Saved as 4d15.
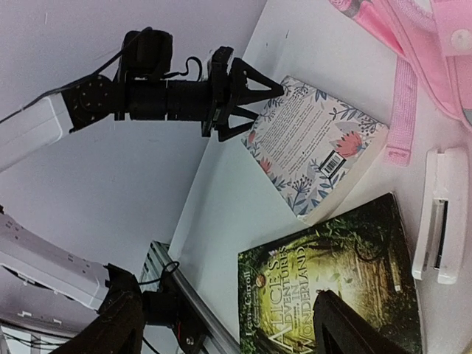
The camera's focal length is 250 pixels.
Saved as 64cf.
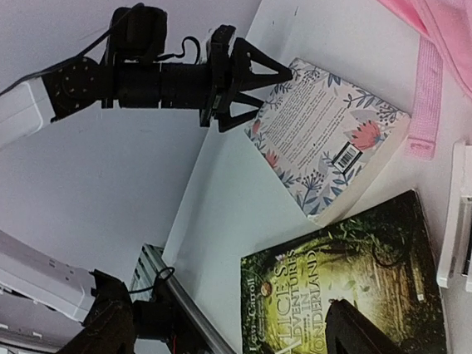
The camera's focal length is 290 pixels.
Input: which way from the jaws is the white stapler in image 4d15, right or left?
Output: Right
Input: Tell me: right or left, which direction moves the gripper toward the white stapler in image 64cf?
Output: Right
